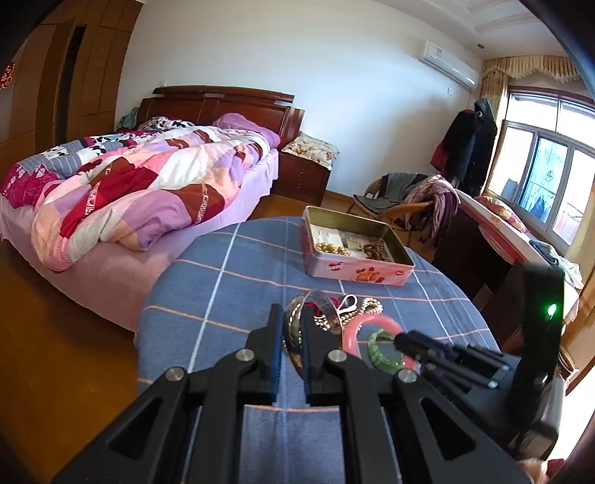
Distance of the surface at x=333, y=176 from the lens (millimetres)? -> 2424 millimetres
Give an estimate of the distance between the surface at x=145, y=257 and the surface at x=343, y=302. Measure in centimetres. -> 49.3 centimetres
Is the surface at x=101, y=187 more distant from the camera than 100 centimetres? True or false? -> false
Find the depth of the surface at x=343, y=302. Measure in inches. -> 11.6 inches
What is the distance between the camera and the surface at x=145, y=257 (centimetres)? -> 50.3 centimetres
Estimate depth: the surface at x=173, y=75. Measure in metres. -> 1.864 metres
